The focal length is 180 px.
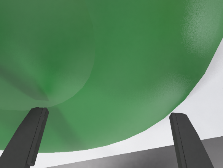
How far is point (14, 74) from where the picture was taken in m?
0.102

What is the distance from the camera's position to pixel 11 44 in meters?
0.086

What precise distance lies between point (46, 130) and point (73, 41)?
85 mm

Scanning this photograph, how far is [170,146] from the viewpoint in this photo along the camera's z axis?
0.182 meters

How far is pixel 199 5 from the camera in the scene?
0.182 ft

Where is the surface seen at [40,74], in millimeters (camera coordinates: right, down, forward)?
(-39, -6, 100)

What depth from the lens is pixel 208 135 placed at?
156 millimetres

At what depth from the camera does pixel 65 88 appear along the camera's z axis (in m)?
0.109

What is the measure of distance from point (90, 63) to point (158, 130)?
0.093 metres

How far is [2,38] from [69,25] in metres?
0.033

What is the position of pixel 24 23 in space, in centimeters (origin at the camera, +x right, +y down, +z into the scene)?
(-3.6, -2.5, 7.7)

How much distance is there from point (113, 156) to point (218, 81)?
148mm

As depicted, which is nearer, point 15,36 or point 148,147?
point 15,36

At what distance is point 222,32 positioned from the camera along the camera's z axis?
6.0 centimetres

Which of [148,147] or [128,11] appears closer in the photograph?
[128,11]

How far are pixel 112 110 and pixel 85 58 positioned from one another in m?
0.039

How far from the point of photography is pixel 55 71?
0.323 ft

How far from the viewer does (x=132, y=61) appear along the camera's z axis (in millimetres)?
82

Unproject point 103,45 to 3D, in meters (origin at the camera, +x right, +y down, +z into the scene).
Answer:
(-0.003, -0.017, 0.082)
